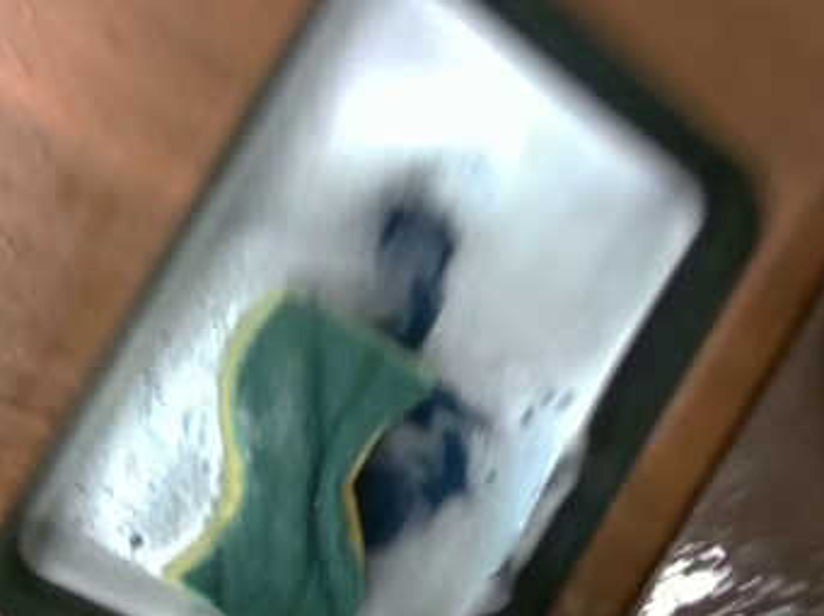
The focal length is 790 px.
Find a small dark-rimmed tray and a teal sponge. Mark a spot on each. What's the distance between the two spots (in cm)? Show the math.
Small dark-rimmed tray: at (56, 595), depth ≈ 27.7 cm
Teal sponge: at (298, 467), depth ≈ 27.0 cm
Offset across the image ≈ 9.7 cm
Depth offset = 27.7 - 27.0 = 0.7 cm
Straight-line distance = sqrt(offset across the image^2 + depth offset^2) = sqrt(9.7^2 + 0.7^2) = 9.7 cm
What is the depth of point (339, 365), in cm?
26.6
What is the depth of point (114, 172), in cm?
27.0
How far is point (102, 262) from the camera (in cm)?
27.2
